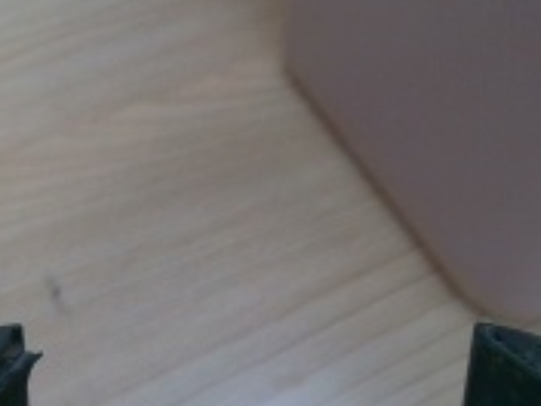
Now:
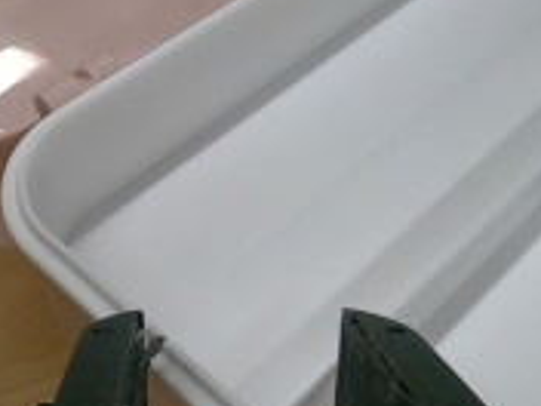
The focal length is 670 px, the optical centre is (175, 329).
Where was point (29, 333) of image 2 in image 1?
[272, 37]
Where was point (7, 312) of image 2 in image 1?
[255, 16]
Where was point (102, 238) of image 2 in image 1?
out of view
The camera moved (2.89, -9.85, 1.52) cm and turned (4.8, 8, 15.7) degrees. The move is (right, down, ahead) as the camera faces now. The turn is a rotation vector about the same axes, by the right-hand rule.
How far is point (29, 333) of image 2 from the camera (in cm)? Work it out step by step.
Match in image 1: (272, 37)
Lens distortion: small
Corrected for the turn = (272, 37) rotated by (-4.8, -8, -15.7) degrees = (105, 99)
Disparity in y = 99 - 333 = -234 px
Pixels from centre = 99 - 329 = -230 px
Depth = (focal length * move down - pixels from centre * move ahead) / disparity = (670 * (-9.85) - (-230) * 1.52) / (-234) = (-6599.5 - (-349.6)) / (-234) = -6249.9 / (-234) = 26.7 cm
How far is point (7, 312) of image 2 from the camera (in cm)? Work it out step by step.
Match in image 1: (255, 16)
Lens distortion: small
Corrected for the turn = (255, 16) rotated by (-4.8, -8, -15.7) degrees = (84, 84)
Disparity in y = 84 - 312 = -228 px
Pixels from centre = 84 - 329 = -245 px
Depth = (focal length * move down - pixels from centre * move ahead) / disparity = (670 * (-9.85) - (-245) * 1.52) / (-228) = (-6599.5 - (-372.4)) / (-228) = -6227.1 / (-228) = 27.3 cm
